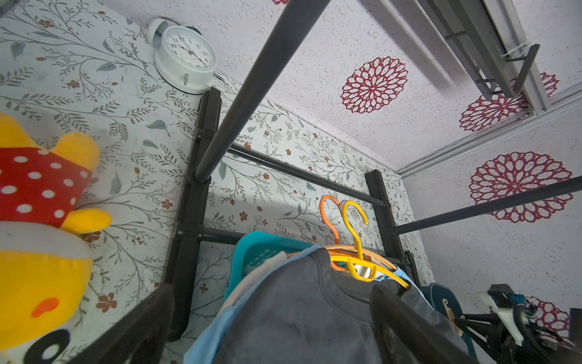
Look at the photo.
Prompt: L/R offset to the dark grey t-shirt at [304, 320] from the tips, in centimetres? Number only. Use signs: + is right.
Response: +2.7

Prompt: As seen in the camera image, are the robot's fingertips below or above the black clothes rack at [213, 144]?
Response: below

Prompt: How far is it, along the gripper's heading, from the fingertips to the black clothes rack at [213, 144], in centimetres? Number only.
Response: 17.1

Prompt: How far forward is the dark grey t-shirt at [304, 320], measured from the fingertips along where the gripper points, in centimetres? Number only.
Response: 6.0

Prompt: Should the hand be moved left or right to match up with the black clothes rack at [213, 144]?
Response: left

